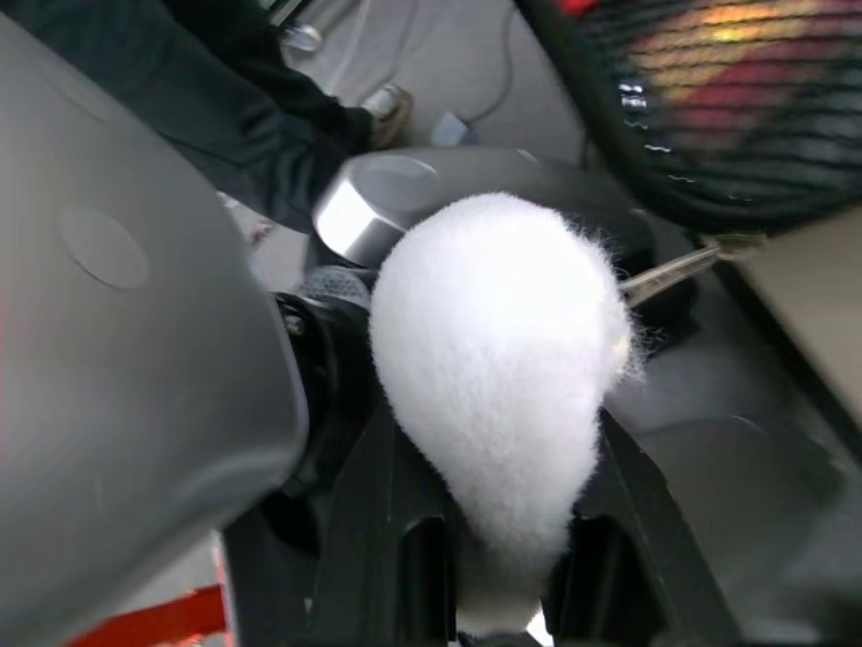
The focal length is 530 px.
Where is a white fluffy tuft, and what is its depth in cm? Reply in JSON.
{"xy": [493, 357], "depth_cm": 5.9}
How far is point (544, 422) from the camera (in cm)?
6.0
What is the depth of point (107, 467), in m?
0.105
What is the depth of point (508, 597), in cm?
7.1
